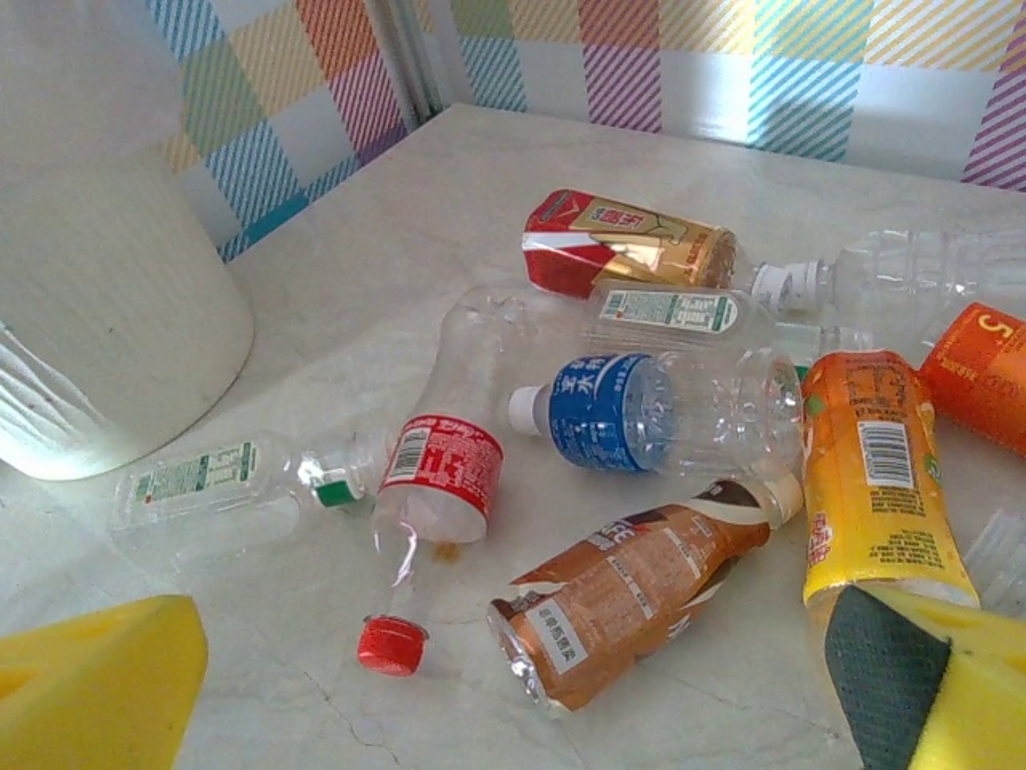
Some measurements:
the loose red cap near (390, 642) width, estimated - 31 millimeters
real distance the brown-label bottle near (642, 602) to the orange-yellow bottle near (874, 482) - 114 millimeters
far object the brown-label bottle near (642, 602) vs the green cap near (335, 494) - the green cap
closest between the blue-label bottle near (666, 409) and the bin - the blue-label bottle
